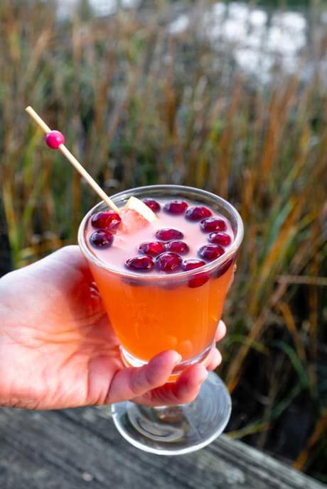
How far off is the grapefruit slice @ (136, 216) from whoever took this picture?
0.517 m
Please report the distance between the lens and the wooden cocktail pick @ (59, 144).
0.495 m
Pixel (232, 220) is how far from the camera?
0.524 m
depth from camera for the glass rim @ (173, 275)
0.476 m
